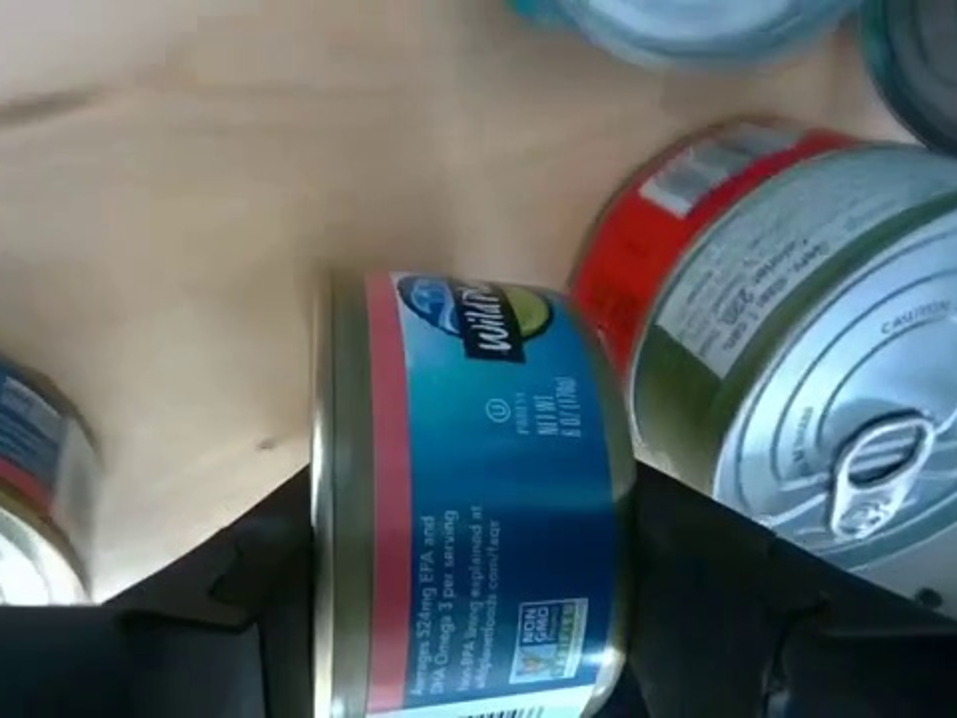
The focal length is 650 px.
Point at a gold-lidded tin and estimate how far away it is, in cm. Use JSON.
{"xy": [475, 467], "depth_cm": 7.8}
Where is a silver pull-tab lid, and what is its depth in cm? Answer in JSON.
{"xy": [882, 457], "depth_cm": 13.1}
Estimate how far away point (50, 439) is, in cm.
12.9
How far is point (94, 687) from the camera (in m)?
0.04
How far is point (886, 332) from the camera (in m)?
0.11
